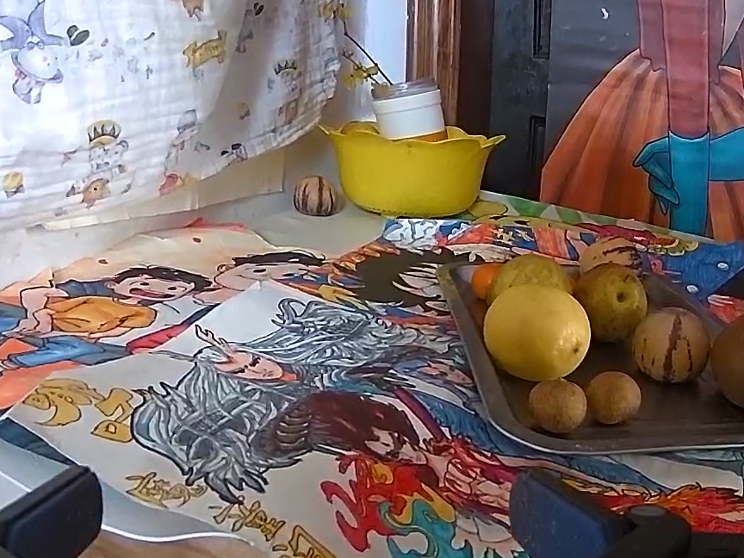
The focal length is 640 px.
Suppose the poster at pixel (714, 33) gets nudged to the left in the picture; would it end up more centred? Yes.
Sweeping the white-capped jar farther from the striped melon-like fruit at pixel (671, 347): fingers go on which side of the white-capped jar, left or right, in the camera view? Right.
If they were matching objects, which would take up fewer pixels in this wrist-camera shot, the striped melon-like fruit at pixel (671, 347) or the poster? The poster.
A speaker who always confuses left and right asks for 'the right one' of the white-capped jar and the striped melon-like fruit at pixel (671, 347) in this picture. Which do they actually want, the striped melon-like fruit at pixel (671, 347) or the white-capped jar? The white-capped jar.
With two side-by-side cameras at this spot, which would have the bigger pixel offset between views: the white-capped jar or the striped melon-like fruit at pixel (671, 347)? The striped melon-like fruit.
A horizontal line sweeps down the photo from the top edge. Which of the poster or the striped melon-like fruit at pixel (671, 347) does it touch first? The poster.
